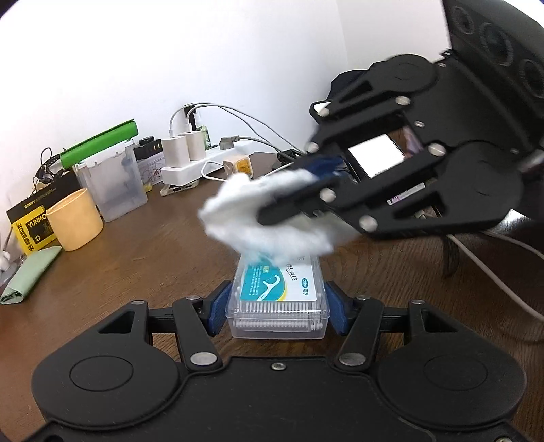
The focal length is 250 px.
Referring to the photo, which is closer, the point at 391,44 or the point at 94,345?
the point at 94,345

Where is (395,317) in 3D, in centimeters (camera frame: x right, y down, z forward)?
(4.9, 3.6, 9.6)

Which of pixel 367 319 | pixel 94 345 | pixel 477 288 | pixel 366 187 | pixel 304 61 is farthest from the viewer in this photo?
pixel 304 61

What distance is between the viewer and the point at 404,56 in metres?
0.132

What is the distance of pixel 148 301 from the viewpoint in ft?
0.703

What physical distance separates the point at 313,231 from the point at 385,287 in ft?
0.263

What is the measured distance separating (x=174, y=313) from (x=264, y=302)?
55 mm

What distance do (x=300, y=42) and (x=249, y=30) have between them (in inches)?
10.42

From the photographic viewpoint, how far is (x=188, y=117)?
0.615m

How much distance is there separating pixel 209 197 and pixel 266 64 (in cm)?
63.8

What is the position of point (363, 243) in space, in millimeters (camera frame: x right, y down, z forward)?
(81, 13, 240)

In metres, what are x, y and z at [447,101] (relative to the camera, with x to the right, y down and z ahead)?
(0.097, -0.074, 0.111)

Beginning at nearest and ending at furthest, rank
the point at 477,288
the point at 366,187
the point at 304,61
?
1. the point at 366,187
2. the point at 477,288
3. the point at 304,61

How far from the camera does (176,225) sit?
0.341 m

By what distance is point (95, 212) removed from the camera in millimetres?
380

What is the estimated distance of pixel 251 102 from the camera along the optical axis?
0.773 m

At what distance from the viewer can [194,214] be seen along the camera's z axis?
364 millimetres

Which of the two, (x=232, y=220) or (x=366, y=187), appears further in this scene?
(x=232, y=220)

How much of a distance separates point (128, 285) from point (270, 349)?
0.592 ft

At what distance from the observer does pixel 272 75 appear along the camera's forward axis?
0.801 m

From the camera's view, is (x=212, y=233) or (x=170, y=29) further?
(x=170, y=29)

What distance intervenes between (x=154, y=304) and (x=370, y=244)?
209mm

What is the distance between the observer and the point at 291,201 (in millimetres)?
149
